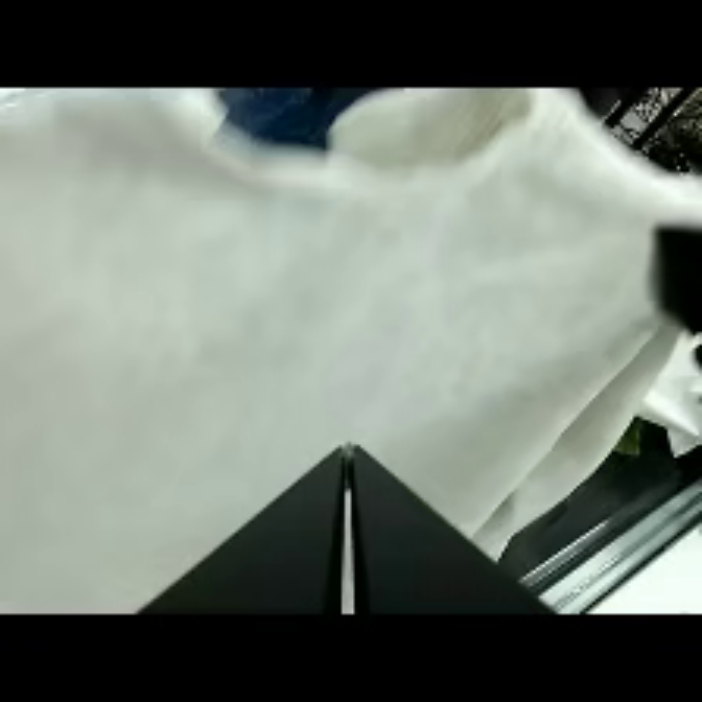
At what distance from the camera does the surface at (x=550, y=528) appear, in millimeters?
In this image, the depth of the surface at (x=550, y=528) is roughly 826mm.
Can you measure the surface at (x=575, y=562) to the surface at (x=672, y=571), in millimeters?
The Euclidean distance from the surface at (x=575, y=562) to the surface at (x=672, y=571) measures 128mm.
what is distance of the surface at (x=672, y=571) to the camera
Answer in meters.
In camera coordinates, the surface at (x=672, y=571) has a depth of 0.85m.
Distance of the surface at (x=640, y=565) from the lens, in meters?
From the lens, the surface at (x=640, y=565) is about 0.85m away.
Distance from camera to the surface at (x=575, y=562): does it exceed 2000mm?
No
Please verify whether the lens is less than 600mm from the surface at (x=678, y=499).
No
